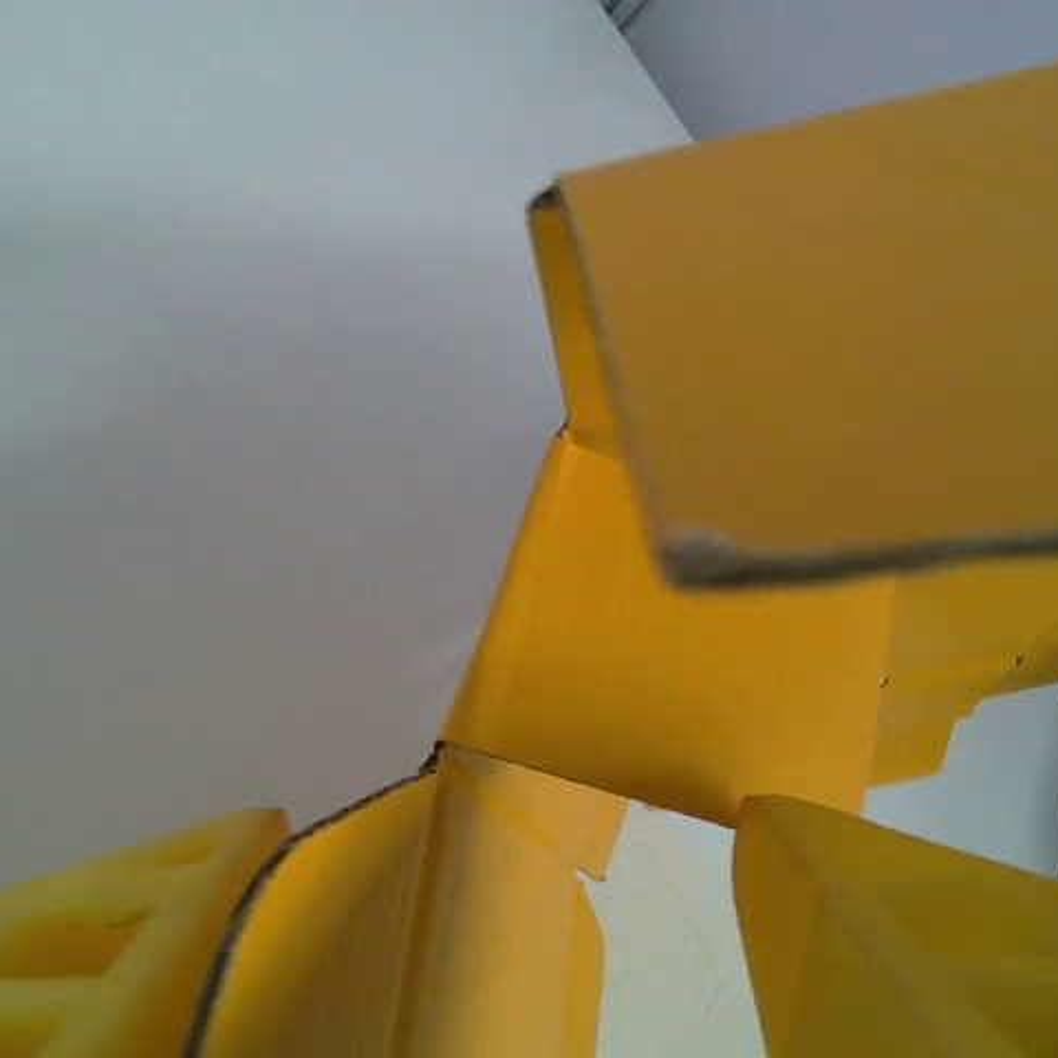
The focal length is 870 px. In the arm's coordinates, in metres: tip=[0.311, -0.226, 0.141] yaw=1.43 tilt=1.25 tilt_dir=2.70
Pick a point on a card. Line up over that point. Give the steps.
Card: at (710, 640)
Spot straight below the gripper: (77, 1009)
Error right in the picture ≈ 0.015 m
Error up in the picture ≈ 0.023 m
Picture right, in the arm's axes = (cos(yaw), sin(yaw)) = (cos(1.43), sin(1.43)) = (0.140, 0.990)
Picture up, in the arm's axes = (-sin(yaw), cos(yaw)) = (-0.990, 0.140)
Move = error right × picture right + error up × picture up = 0.015 × (0.140, 0.990) + 0.023 × (-0.990, 0.140) = (-0.021, 0.018) m
New position = tip + move = (0.311, -0.226) + (-0.021, 0.018) = (0.290, -0.208) m
Length of the move = √((-0.021)² + 0.018²) = 0.028 m
Lined up before the move (within 0.02 m)? 0.028 ≥ 0.02, so no
